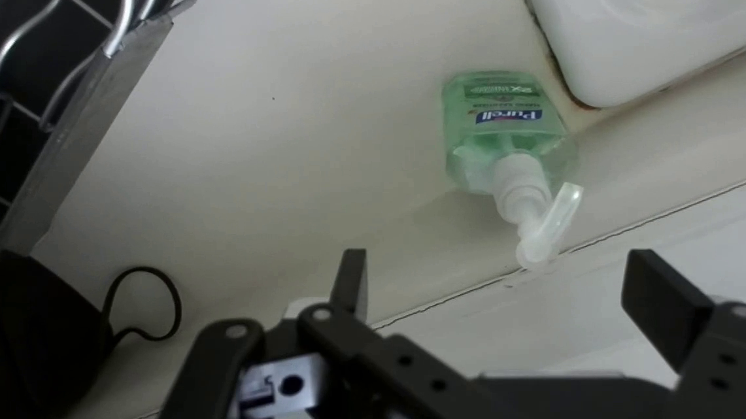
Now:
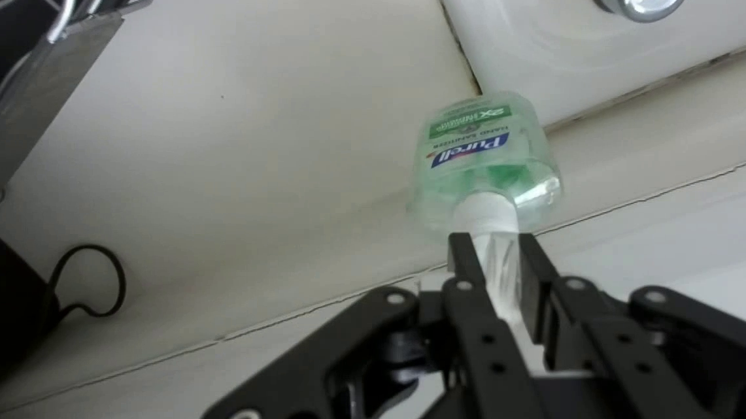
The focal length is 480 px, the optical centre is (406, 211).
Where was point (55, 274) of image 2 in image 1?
[107, 301]
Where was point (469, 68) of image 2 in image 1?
[546, 43]
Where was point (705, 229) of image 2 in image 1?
out of view
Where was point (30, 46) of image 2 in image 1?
[74, 65]
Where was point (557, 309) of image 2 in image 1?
on the gripper
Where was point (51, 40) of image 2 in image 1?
[109, 55]
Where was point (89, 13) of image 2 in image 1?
[141, 19]
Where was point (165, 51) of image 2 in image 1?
[211, 56]
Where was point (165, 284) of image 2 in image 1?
[221, 301]
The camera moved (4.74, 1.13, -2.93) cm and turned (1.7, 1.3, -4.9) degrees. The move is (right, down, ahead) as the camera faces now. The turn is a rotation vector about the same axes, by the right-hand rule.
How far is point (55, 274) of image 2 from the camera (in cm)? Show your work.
Match in image 1: (107, 301)
Lens distortion: small
Corrected for the turn = (107, 301) rotated by (-1.7, -1.3, 4.9) degrees = (83, 290)
Shift in x = 83 - 55 = 28 px
Pixels from centre = 83 - 406 = -323 px
Depth = (focal length * move right - pixels from centre * move ahead) / shift = (480 * 4.74 - (-323) * (-2.93)) / 28 = (2275.2 - 946.39) / 28 = 1328.81 / 28 = 47.5 cm
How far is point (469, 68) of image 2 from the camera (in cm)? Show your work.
Match in image 1: (546, 43)
Lens distortion: small
Corrected for the turn = (546, 43) rotated by (-1.7, -1.3, 4.9) degrees = (546, 72)
Shift in x = 546 - 469 = 77 px
Pixels from centre = 546 - 406 = 140 px
Depth = (focal length * move right - pixels from centre * move ahead) / shift = (480 * 4.74 - 140 * (-2.93)) / 77 = (2275.2 - (-410.2)) / 77 = 2685.4 / 77 = 34.9 cm
